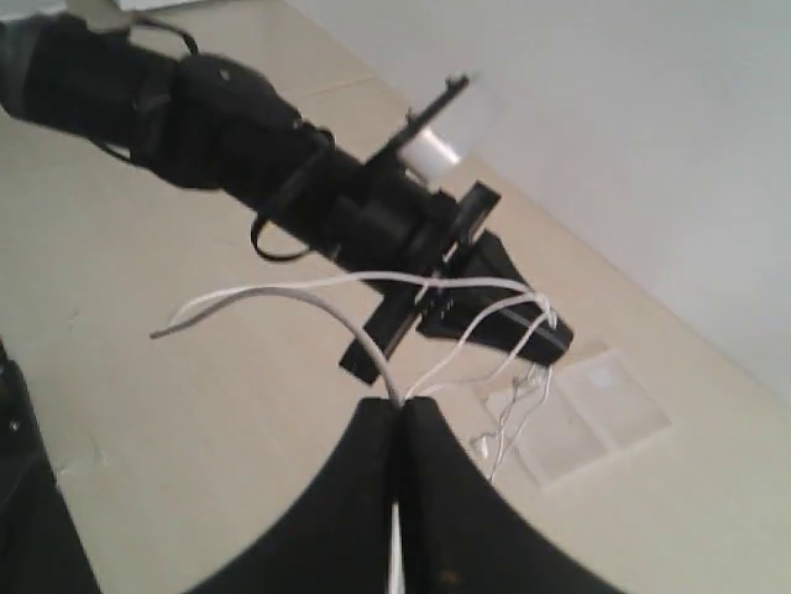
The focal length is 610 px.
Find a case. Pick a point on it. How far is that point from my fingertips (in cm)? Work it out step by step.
Where the fingertips would meet: at (390, 435), depth ≈ 12.0 cm
Case: at (606, 408), depth ≈ 69.4 cm
Ahead = object depth − fingertip depth = 69.4 − 12.0 = 57.4 cm
Right of the fingertips ≈ 24.2 cm
Down from the fingertips ≈ 12.2 cm
Total distance = √(ahead² + right² + down²) = √(57.4² + 24.2² + 12.2²) = 63.5 cm
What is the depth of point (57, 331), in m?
0.694
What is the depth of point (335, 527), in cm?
7.4
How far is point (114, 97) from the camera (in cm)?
33.6
